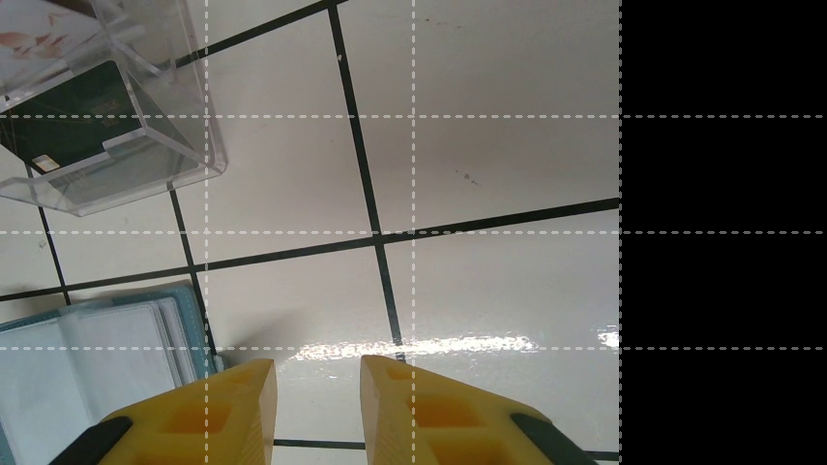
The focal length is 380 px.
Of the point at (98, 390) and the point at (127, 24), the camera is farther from the point at (98, 390).
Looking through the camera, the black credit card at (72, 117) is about 0.16 m away.
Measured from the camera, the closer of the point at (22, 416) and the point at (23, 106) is the point at (23, 106).
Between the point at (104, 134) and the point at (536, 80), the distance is 0.18 m.
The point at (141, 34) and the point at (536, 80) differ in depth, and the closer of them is the point at (536, 80).
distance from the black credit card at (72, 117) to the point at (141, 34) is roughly 0.05 m
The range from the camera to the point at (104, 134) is 0.17 m.
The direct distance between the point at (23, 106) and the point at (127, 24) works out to 0.06 m.
